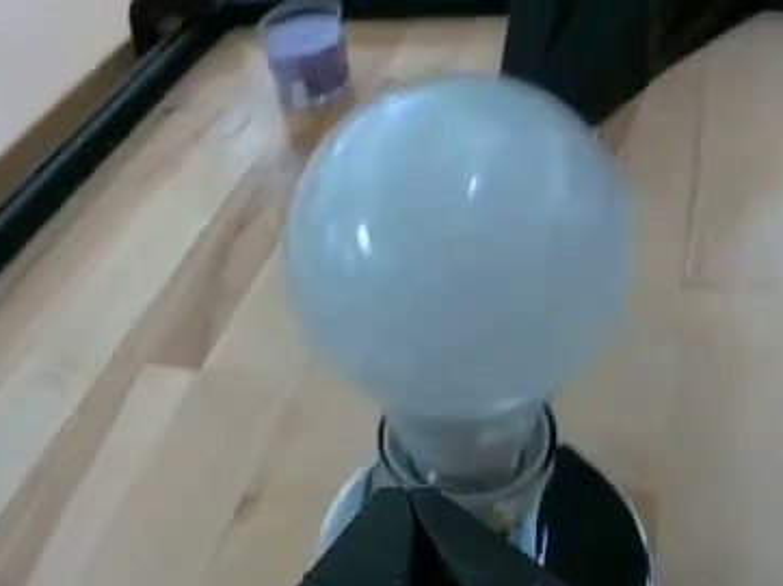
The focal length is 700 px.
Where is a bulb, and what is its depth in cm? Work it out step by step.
Location: (455, 228)
Edges: (341, 371), (597, 146)
Span in pixels = √((597 - 341)² + (371 - 146)²) = 341 px
Real span ≈ 5.6 cm
Distance = focal length · real span / span in pixels = 700 · 5.6 / 341 = 11.5 cm
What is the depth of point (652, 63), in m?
0.149
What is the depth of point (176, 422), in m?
0.283
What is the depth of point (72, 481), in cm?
27.3
